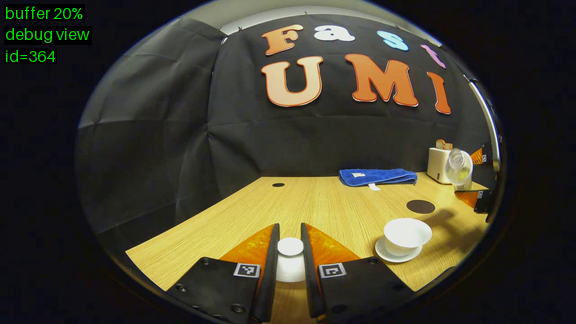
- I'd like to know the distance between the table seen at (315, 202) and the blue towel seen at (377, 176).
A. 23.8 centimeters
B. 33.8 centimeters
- B
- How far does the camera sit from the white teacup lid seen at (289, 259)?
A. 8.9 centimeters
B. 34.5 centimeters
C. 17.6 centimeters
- A
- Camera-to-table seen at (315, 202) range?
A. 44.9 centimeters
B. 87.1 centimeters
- A
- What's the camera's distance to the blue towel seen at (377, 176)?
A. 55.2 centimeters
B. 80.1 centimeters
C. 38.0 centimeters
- A
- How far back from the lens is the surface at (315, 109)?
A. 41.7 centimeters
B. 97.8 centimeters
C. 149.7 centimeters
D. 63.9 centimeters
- D
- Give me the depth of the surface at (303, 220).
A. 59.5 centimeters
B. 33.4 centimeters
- B
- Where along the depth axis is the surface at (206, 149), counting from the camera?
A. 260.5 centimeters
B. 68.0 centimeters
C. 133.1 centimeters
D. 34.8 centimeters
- B
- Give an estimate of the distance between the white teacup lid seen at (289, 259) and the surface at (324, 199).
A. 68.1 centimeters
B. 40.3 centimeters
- B
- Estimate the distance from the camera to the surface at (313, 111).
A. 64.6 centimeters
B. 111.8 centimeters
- A
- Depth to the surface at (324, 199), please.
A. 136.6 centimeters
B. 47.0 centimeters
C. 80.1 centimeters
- B
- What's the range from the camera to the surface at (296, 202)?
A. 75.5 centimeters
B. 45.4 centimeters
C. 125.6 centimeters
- B
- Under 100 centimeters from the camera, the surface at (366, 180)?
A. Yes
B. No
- A
